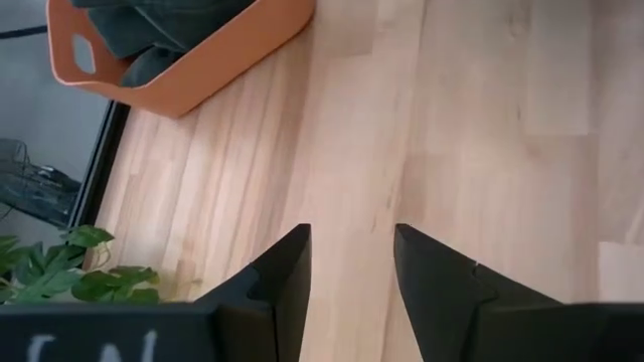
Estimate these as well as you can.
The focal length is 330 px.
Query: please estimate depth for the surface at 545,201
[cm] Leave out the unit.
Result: 24.4
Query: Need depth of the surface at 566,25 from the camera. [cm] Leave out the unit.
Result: 27.1
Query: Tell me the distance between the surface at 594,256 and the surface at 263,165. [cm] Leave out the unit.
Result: 29.0
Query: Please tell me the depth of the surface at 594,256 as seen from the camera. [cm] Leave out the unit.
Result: 22.5
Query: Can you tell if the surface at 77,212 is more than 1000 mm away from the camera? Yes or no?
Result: no
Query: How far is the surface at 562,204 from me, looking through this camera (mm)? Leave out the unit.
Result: 240
